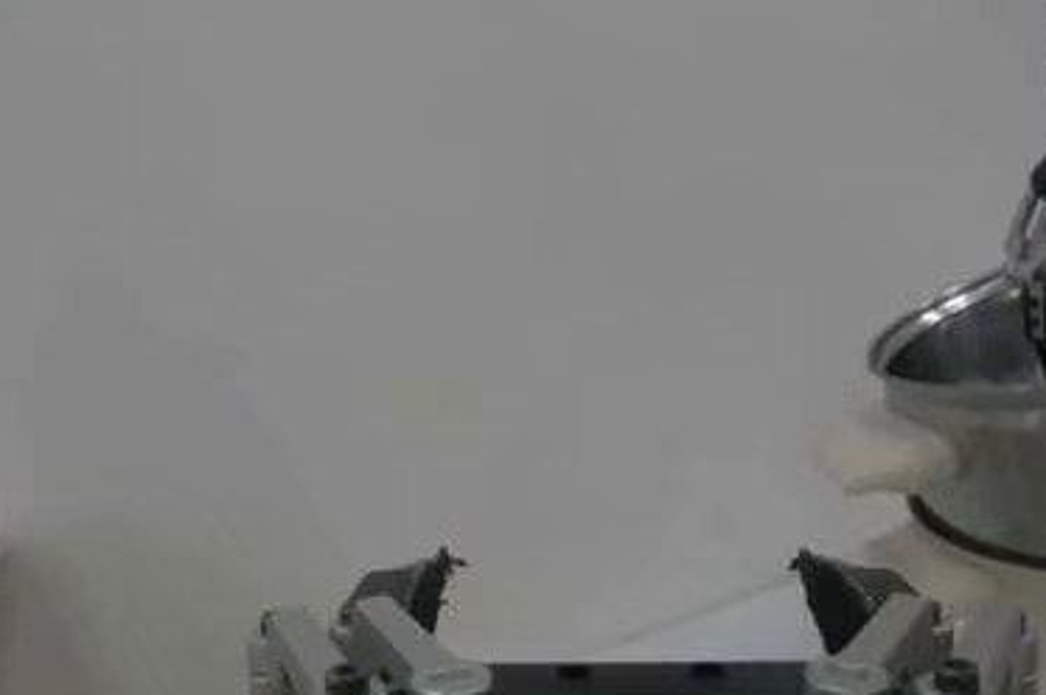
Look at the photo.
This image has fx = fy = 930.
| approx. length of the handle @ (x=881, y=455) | 6.1 cm |
